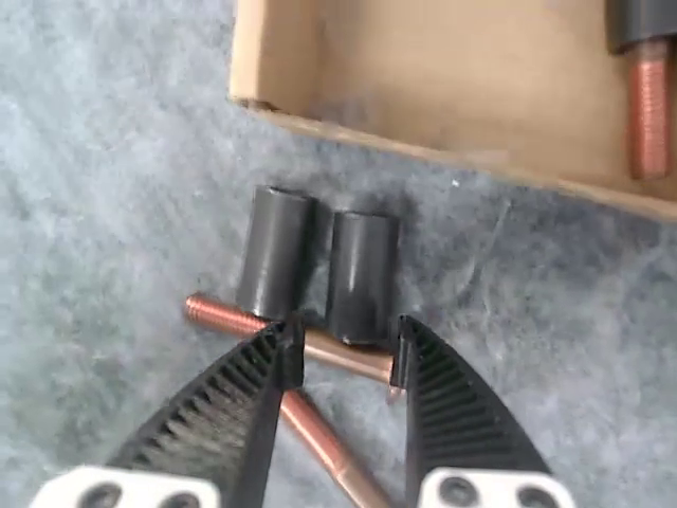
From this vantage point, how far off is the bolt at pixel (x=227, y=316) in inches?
6.2 in
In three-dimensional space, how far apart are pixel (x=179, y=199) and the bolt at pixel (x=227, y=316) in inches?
1.7 in
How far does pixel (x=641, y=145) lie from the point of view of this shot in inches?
5.0 in
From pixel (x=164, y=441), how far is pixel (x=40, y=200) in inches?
5.1 in
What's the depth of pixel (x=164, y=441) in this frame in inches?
3.3 in
